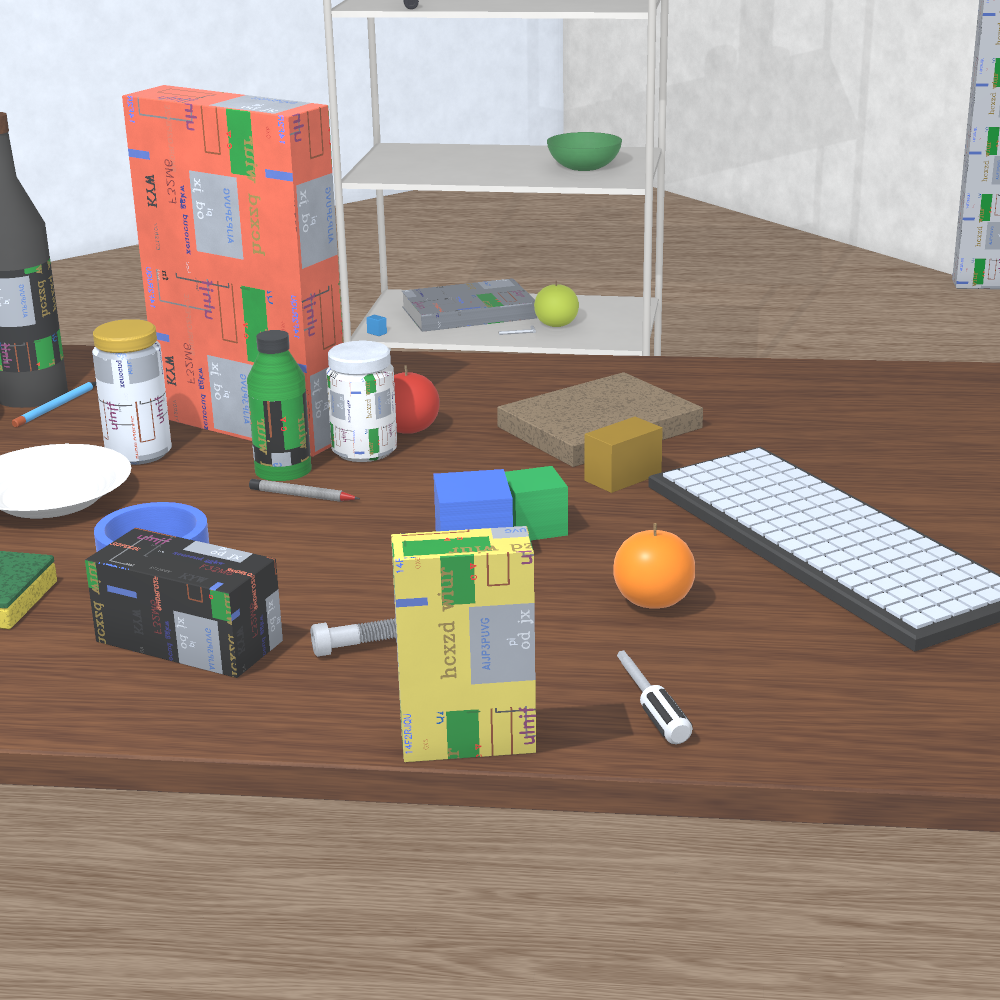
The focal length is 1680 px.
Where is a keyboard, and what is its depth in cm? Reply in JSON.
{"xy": [839, 546], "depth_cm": 141.1}
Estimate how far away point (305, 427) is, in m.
1.593
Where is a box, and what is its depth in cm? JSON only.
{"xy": [185, 601], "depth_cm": 126.0}
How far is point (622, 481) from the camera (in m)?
1.562
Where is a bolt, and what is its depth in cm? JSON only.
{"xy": [349, 635], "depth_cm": 129.1}
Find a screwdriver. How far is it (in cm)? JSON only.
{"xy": [659, 705], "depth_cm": 118.3}
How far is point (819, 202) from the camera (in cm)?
458.0
